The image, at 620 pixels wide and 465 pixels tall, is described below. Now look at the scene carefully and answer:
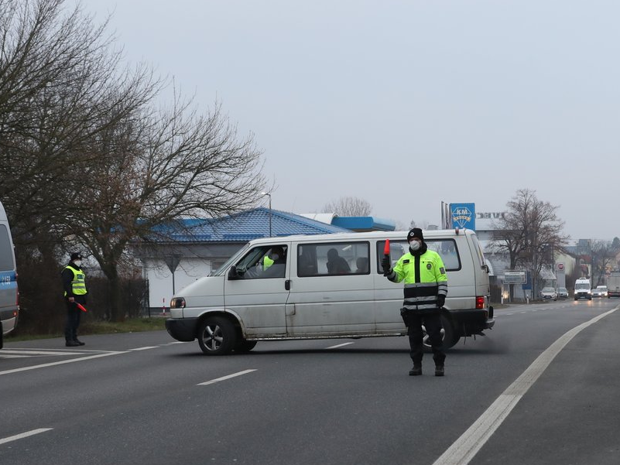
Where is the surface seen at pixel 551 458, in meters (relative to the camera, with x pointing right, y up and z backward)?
(1.64, -1.53, -7.22)

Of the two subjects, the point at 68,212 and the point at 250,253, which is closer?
the point at 250,253

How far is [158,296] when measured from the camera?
6537cm

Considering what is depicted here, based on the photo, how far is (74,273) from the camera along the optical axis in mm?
21264

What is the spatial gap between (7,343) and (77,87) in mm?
6861

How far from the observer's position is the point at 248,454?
298 inches

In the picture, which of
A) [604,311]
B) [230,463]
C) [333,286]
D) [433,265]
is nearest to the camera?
[230,463]

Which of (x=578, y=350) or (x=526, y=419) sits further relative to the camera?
(x=578, y=350)

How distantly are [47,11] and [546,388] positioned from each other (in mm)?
18148

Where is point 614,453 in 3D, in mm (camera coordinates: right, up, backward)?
(2108, -1536, -7358)

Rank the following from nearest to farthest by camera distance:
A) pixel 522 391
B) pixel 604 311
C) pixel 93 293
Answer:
1. pixel 522 391
2. pixel 93 293
3. pixel 604 311

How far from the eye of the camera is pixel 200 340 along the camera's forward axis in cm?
1710

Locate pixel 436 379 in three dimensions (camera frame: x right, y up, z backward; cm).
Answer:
(147, -171, -1245)

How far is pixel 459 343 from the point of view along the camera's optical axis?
1890cm

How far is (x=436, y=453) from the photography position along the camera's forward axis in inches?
293

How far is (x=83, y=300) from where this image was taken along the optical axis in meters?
21.8

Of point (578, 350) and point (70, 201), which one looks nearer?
point (578, 350)

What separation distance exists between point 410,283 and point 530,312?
1256 inches

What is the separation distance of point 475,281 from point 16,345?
34.6 ft

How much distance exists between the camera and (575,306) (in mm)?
65736

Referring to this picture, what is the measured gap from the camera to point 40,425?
9303 millimetres

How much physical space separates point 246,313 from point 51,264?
1243 cm

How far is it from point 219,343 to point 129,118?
1542 centimetres
